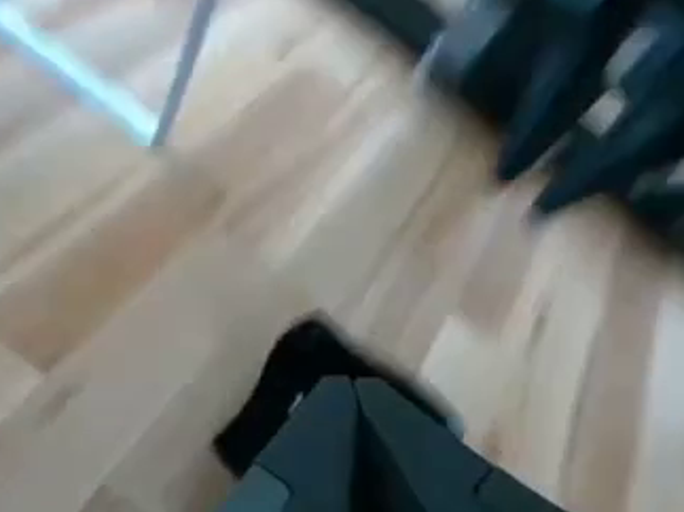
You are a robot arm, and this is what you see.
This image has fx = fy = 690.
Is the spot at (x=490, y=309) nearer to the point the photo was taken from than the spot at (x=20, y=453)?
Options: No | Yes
No
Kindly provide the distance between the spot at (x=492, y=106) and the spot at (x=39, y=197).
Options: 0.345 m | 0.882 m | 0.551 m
0.345 m
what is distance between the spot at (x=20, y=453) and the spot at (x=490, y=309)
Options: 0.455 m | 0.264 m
0.264 m
